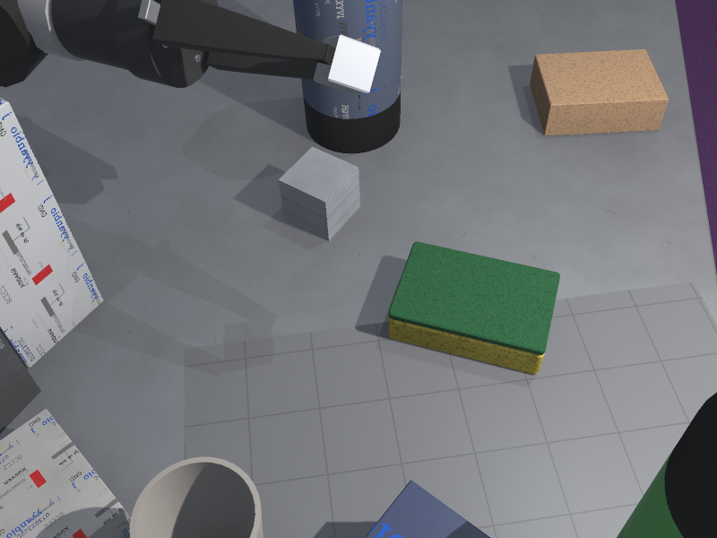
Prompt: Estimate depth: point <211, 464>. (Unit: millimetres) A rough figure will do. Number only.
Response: 401

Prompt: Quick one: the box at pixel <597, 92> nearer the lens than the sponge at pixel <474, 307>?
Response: no

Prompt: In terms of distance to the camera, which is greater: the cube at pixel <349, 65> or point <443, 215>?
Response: point <443, 215>

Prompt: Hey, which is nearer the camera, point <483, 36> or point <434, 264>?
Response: point <434, 264>

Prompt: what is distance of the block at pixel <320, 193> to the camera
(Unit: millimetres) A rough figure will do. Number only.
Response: 597

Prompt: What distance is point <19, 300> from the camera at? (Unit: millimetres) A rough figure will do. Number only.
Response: 520

